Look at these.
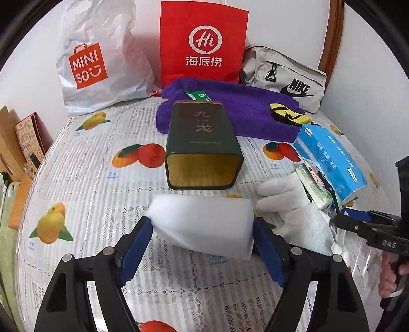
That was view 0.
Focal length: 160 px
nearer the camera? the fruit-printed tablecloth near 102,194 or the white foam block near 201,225 the white foam block
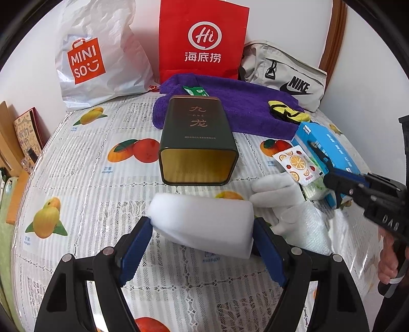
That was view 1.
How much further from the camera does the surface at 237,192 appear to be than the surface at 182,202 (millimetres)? 76mm
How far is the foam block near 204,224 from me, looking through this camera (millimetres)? 104mm
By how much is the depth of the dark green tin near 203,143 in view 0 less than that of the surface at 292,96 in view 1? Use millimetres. 257mm
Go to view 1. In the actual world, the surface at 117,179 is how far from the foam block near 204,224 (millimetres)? 139mm
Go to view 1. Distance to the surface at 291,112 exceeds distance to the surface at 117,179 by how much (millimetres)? 151mm
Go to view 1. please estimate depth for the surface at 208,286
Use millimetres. 115mm
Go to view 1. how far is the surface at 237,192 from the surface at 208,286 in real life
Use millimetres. 116mm
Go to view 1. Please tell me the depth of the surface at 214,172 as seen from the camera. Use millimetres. 176mm
